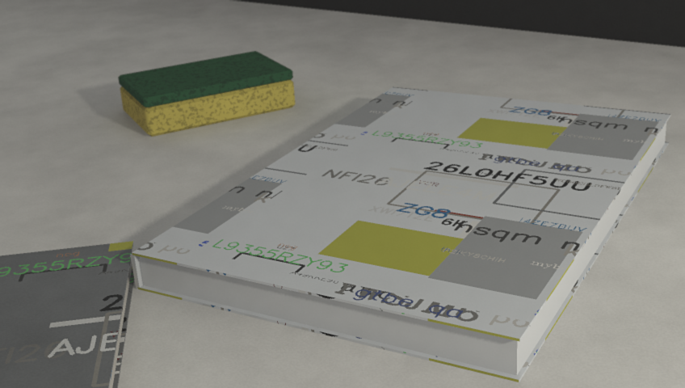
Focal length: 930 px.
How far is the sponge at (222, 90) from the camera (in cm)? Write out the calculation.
Physical size ≈ 10.6 cm
Endpoints: (123, 108), (291, 78)
Size in pixels = √((291 - 123)² + (108 - 78)²) = 171 px
Depth = focal length × physical size / size in pixels = 930 × 10.6 / 171 = 57.6 cm
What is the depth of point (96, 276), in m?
0.362
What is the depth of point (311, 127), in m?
0.541
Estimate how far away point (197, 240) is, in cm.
37.2
